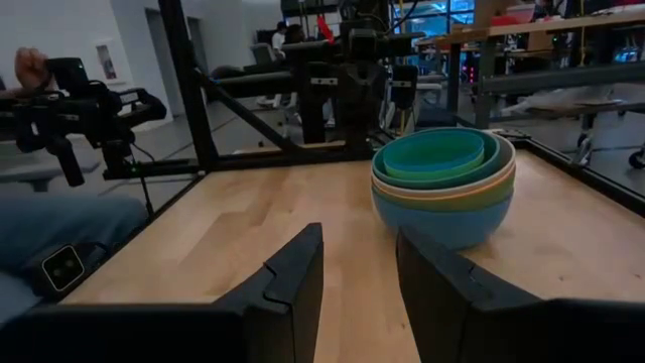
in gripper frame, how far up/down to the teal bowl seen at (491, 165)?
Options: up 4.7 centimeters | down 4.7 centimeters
down 4.7 centimeters
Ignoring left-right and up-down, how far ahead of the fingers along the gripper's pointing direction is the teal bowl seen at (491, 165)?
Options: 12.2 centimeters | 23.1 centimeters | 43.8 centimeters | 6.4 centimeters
23.1 centimeters
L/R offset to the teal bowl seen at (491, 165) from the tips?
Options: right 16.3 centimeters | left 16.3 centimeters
right 16.3 centimeters
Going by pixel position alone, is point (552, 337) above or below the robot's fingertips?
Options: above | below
below
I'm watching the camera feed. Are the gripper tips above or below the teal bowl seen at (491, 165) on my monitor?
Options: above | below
below
